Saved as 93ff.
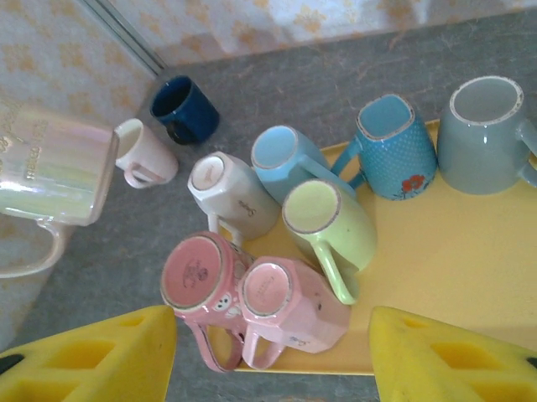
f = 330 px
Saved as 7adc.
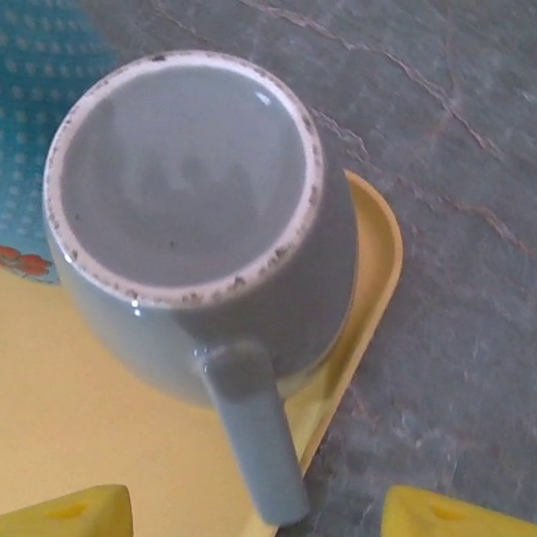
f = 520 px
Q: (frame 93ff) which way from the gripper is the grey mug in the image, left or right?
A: right
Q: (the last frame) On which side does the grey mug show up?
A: left
